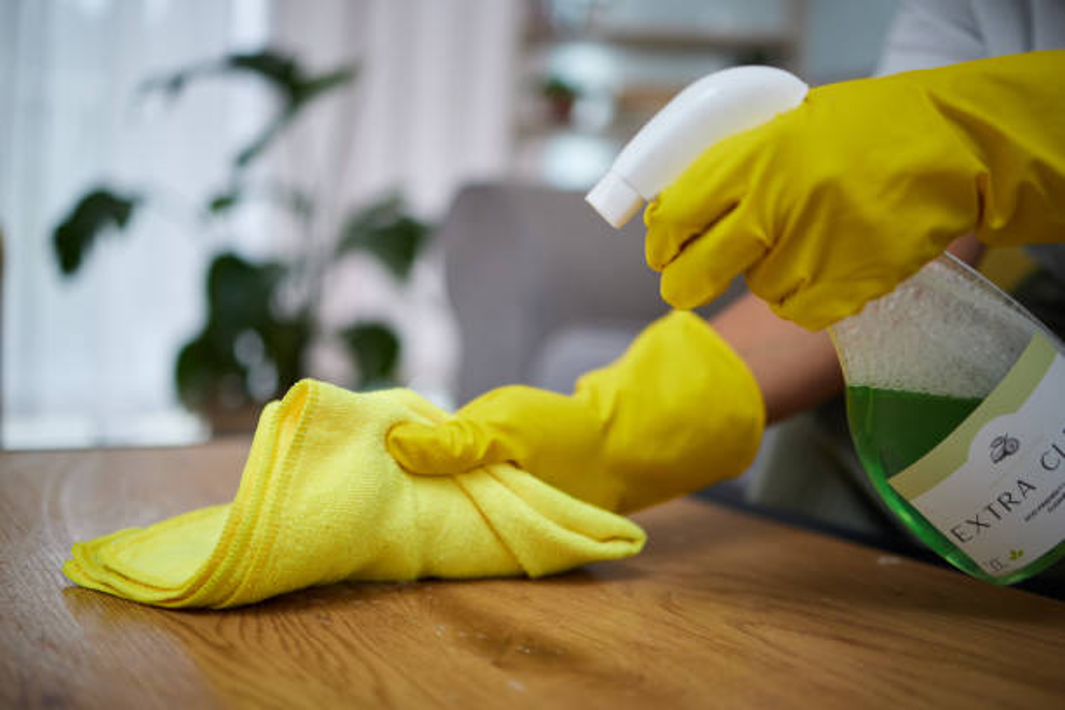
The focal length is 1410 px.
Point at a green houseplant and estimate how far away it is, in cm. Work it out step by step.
Position in the image: (268, 288)
Opposite edges: (234, 54), (279, 392)
Apparent size = √((279 - 234)² + (392 - 54)²) = 341 px
True size ≈ 68.2 cm
Distance from the camera = focal length × true size / apparent size = 1410 × 68.2 / 341 = 282.0 cm
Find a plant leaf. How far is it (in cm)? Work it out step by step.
Position in the image: (89, 225)
Opposite edges: (56, 258), (134, 195)
Apparent size = √((134 - 56)² + (258 - 195)²) = 100 px
True size ≈ 18.7 cm
Distance from the camera = focal length × true size / apparent size = 1410 × 18.7 / 100 = 263.7 cm
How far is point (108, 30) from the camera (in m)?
3.387
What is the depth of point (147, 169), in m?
3.502
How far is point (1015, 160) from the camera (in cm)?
87.2
